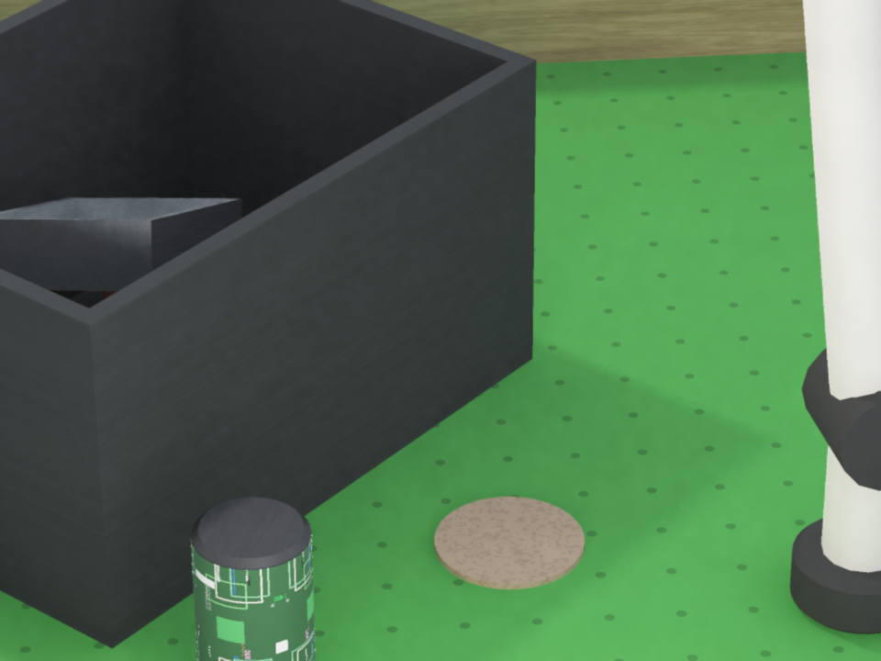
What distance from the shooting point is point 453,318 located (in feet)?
7.00

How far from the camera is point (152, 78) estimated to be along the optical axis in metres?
2.28

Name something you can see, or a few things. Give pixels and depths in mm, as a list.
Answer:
- tray [105, 241]: 2038 mm

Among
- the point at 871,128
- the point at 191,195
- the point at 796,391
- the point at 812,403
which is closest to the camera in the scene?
the point at 871,128

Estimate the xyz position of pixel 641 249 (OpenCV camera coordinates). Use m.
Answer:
(0.139, -0.056, 2.345)

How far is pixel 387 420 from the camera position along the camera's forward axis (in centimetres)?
211.2

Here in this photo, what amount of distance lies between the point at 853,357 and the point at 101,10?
60.0 centimetres

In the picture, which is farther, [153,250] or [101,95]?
[101,95]

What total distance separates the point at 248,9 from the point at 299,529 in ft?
1.66

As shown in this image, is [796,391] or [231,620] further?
[796,391]

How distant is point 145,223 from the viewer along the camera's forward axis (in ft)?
6.66

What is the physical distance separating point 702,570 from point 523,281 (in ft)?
0.85

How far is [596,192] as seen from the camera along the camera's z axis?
2413 millimetres

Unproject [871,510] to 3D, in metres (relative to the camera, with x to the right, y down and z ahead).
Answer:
(0.247, 0.103, 1.940)

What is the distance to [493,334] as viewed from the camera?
217.7cm

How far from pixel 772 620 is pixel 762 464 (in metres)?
0.16

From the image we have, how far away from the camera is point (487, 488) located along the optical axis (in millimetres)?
2098

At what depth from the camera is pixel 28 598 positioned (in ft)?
6.54
